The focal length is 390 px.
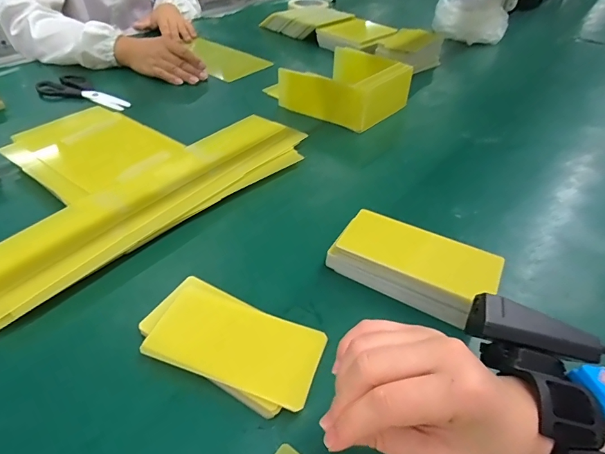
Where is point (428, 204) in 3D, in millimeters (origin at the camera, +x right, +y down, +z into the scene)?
(159, -28, 508)

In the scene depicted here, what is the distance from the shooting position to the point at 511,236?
1.538 ft

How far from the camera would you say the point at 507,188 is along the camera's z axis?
53.0 centimetres

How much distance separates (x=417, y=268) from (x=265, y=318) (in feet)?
0.462

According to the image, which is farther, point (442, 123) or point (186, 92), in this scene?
point (186, 92)

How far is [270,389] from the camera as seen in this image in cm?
29.1

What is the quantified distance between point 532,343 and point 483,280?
10.7 centimetres

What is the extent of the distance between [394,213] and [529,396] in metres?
0.301

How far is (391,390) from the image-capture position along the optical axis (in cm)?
18.6

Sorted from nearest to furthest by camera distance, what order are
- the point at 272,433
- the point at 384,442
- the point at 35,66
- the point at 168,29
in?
the point at 384,442
the point at 272,433
the point at 35,66
the point at 168,29

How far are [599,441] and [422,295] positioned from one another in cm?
16.2

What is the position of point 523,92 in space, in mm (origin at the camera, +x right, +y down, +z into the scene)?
(482, -295, 891)

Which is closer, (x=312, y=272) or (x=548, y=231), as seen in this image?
(x=312, y=272)

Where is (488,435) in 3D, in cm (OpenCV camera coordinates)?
(8.8, 9.9, 19.2)

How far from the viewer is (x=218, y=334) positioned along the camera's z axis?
321mm

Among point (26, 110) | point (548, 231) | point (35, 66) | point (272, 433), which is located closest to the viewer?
point (272, 433)

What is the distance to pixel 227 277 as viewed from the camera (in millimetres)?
390

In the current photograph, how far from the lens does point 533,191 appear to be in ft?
1.722

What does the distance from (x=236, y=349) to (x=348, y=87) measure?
453mm

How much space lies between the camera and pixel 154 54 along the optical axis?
0.731m

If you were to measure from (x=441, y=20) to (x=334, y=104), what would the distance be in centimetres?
54.1

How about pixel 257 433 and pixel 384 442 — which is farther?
pixel 257 433

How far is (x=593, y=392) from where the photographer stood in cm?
22.7
